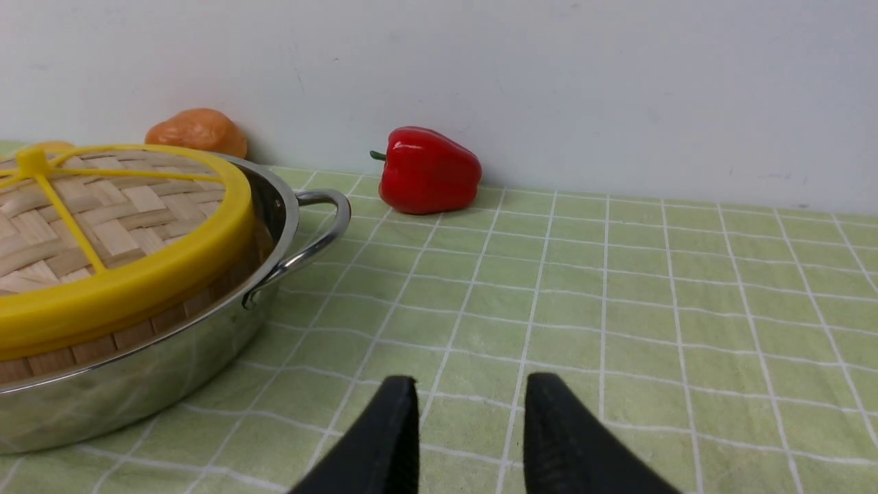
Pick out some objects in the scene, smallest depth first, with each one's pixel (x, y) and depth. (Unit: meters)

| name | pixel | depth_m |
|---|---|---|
| silver metal pot | [69, 406] | 0.300 |
| yellow woven basket | [104, 250] | 0.321 |
| red bell pepper | [424, 172] | 0.529 |

